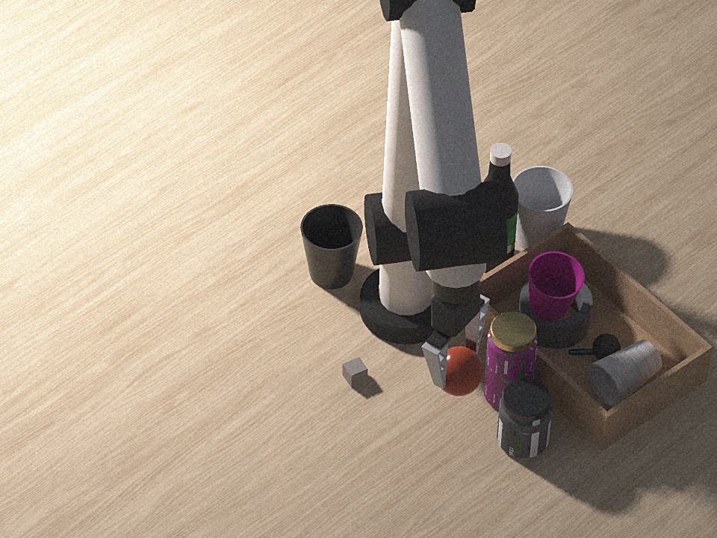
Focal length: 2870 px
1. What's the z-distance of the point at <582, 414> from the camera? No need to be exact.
Approximately 4.0m.
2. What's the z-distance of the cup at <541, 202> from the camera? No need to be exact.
Approximately 4.2m.
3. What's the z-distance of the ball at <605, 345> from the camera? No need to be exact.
Approximately 4.0m.
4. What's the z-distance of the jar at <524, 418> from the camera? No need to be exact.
Approximately 3.9m.
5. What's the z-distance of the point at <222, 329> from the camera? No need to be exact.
Approximately 4.1m.
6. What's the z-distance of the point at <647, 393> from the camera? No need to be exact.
Approximately 4.0m.
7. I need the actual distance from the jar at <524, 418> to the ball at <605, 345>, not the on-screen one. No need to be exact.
Approximately 0.2m.
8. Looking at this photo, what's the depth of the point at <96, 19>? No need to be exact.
Approximately 4.5m.
